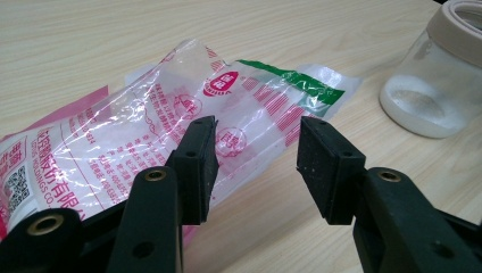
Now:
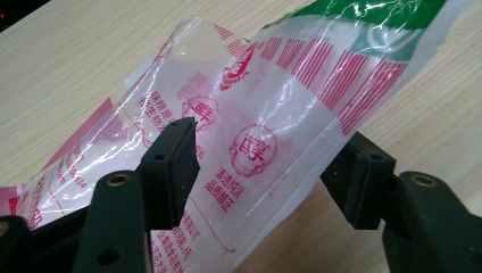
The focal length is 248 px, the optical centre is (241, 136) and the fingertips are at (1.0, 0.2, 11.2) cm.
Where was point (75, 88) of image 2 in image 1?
[48, 65]
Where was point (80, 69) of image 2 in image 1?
[55, 50]
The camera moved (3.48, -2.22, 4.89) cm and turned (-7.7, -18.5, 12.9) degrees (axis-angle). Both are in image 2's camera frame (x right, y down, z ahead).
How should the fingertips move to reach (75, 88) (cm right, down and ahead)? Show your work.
Same point in image 1: (48, 65)
Lens distortion: small
With the camera's turn undone = (48, 65) rotated by (7.7, 18.5, -12.9) degrees = (137, 75)
Parallax in x = 137 − 75 = 62 px
Pixels from centre = 137 − 241 = -104 px
Depth = (focal length × move right − pixels from centre × move ahead) / parallax = (248 × 3.48 − (-104) × 4.89) / 62 = (863.04 − (-508.56)) / 62 = 1371.6 / 62 = 22.1 cm
Right of the camera ≈ -14.9 cm
Down from the camera ≈ -4.4 cm
Offset = (right, down, depth) − fingertips = (-14.9, -4.4, 22.1) − (1.0, 0.2, 11.2) = (-15.9, -4.6, 10.9) cm
Between the fingers? no
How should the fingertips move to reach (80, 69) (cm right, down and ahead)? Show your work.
Same point in image 1: (55, 50)
Lens distortion: small
With the camera's turn undone = (55, 50) rotated by (7.7, 18.5, -12.9) degrees = (138, 60)
Parallax in x = 138 − 80 = 58 px
Pixels from centre = 138 − 241 = -103 px
Depth = (focal length × move right − pixels from centre × move ahead) / parallax = (248 × 3.48 − (-103) × 4.89) / 58 = (863.04 − (-503.67)) / 58 = 1366.71 / 58 = 23.6 cm
Right of the camera ≈ -15.5 cm
Down from the camera ≈ -6.4 cm
Offset = (right, down, depth) − fingertips = (-15.5, -6.4, 23.6) − (1.0, 0.2, 11.2) = (-16.5, -6.6, 12.4) cm
Between the fingers? no
